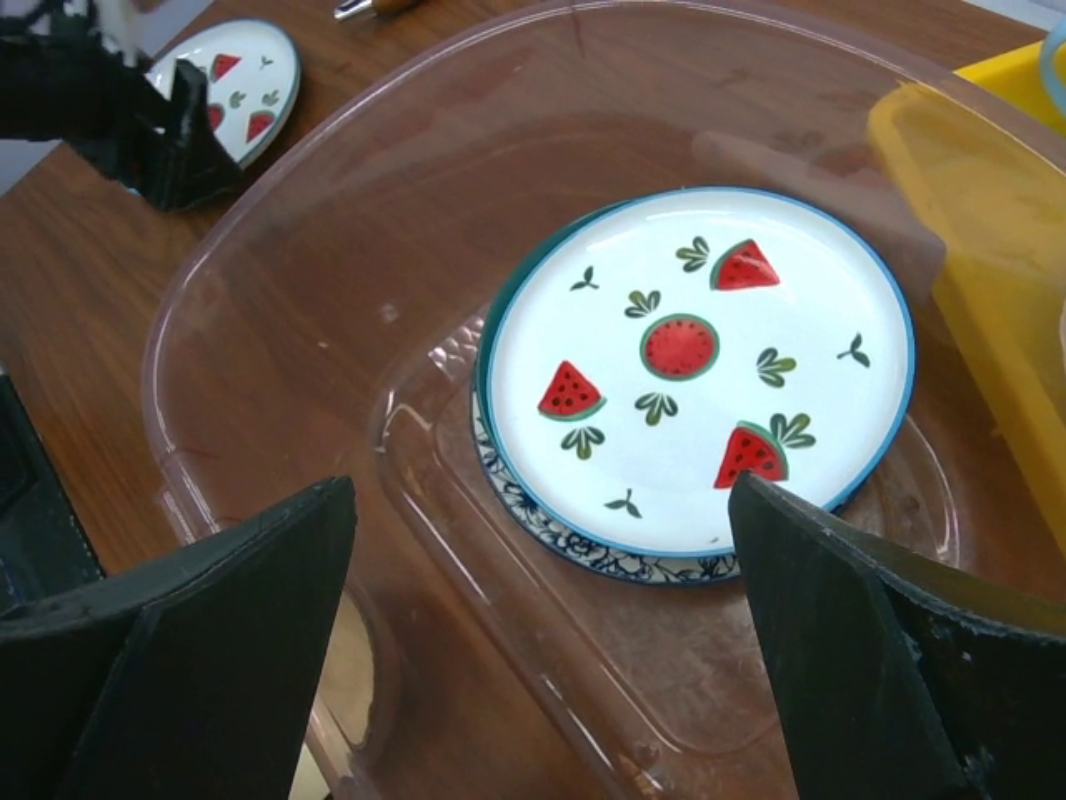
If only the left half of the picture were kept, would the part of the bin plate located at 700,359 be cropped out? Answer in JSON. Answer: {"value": "yes"}
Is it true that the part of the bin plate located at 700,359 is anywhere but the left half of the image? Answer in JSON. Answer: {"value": "yes"}
